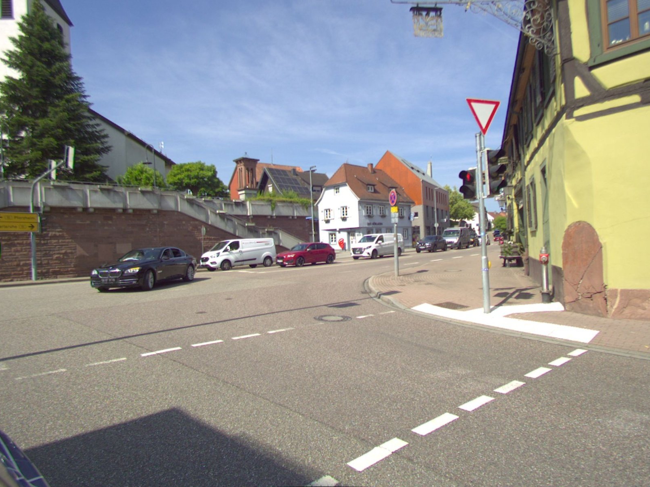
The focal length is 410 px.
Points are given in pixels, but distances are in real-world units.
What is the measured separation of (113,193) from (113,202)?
764 mm

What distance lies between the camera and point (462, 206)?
7973 cm

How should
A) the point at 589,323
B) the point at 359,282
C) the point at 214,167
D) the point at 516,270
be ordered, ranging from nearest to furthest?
the point at 589,323 → the point at 359,282 → the point at 516,270 → the point at 214,167

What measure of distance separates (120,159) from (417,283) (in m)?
35.2

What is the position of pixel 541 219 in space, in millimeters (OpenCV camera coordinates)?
(6107, -646, 11450)

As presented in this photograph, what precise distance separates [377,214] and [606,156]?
4019cm

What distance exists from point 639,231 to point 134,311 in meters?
10.3

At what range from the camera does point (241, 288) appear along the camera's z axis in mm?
14404

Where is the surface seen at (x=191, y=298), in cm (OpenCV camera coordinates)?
(-392, 157, 1184)

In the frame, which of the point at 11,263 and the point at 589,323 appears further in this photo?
the point at 11,263

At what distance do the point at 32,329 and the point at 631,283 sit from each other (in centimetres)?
1083

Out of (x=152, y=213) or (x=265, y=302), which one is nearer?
(x=265, y=302)

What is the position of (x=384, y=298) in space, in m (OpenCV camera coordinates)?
(1.58, 1.43, 10.91)

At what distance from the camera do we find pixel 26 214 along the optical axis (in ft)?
69.5

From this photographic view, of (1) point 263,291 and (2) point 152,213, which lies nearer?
(1) point 263,291

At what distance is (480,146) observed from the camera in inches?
328

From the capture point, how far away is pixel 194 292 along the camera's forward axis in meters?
13.4

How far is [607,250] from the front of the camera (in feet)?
23.0

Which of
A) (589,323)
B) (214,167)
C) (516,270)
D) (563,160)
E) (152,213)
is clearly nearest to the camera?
(589,323)

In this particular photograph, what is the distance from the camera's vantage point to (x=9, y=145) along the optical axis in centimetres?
2768

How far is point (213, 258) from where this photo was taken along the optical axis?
26.2 meters

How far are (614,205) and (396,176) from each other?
54490 millimetres

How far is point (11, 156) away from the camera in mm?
23805
